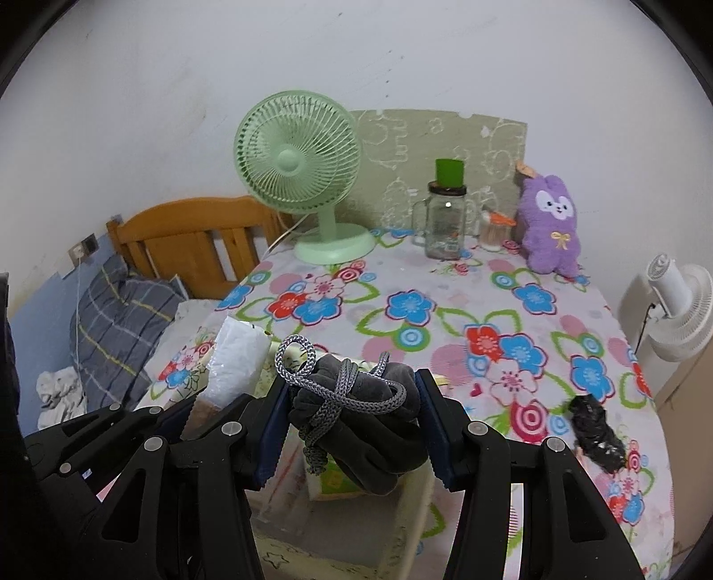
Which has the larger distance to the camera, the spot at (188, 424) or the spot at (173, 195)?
The spot at (173, 195).

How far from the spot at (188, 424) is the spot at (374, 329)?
About 0.278 m.

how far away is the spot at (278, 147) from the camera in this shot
About 0.349 m.

